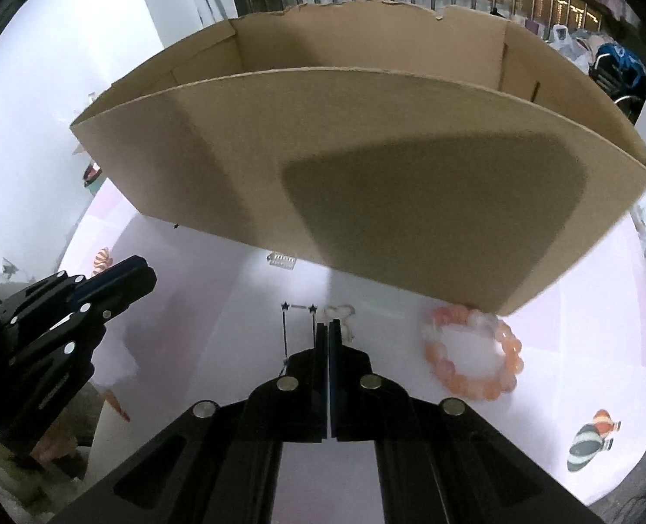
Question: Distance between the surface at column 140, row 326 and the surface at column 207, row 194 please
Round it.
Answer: 11 centimeters

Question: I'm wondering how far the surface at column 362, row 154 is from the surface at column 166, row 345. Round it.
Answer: 15 centimeters

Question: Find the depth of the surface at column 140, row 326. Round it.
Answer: 15 centimeters

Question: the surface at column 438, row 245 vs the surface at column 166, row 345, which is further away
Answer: the surface at column 166, row 345

